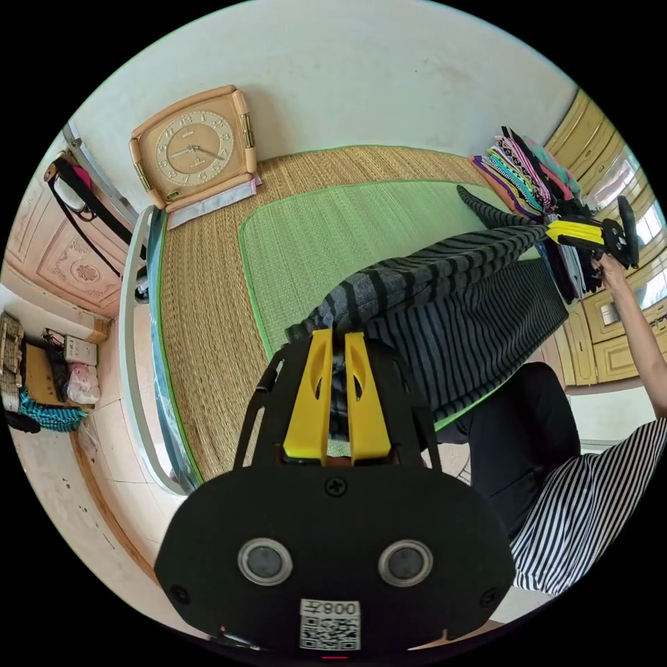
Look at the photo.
range offset the spot at pixel (194, 204) behind the spot at pixel (188, 392) (centimeters) = 6.8
true distance the spot at pixel (188, 392) to the spot at pixel (199, 333) (centimeters) = 12.3
estimated depth of the spot at pixel (315, 188) (centimeters) = 44.4
